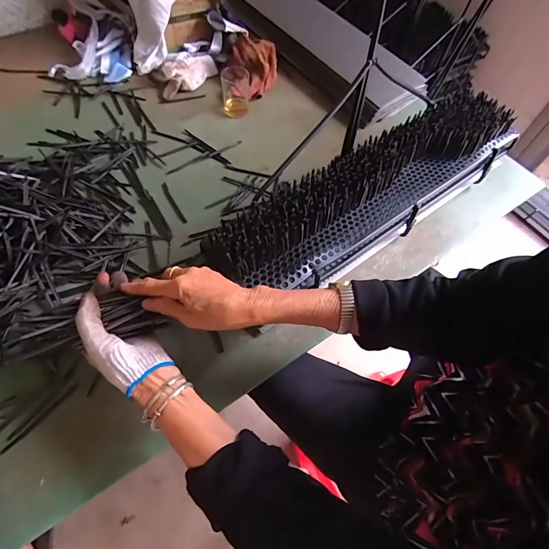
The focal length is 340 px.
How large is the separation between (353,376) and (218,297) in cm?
33.6

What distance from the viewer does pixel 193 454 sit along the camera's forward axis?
0.338m

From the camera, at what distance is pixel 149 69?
80.1cm

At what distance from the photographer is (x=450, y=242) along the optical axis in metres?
0.605

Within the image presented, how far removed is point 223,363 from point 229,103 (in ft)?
1.854

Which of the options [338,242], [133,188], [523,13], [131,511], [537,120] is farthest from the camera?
[537,120]

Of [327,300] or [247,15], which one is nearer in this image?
[327,300]

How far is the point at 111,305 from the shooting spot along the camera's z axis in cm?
41.3

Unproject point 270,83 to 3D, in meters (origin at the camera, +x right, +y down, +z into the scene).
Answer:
(-0.010, -0.437, 0.779)

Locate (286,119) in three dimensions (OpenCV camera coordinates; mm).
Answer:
(26, -344, 752)

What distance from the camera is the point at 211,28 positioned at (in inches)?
31.16

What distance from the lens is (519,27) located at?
1168mm

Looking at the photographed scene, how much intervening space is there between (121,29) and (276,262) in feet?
2.589

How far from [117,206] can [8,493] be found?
17.22 inches

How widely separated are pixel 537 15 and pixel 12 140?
5.327ft

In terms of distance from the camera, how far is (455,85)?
1.238 m

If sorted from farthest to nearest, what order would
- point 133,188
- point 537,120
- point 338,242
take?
point 537,120 > point 133,188 > point 338,242

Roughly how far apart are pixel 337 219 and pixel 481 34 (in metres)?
1.053

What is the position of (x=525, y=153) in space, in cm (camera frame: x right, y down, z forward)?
(109.1, -52.4, 147.4)

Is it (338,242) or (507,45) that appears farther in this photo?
(507,45)

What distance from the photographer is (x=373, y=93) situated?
0.701 m

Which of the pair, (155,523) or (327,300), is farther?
(155,523)

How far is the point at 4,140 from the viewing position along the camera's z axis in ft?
2.221
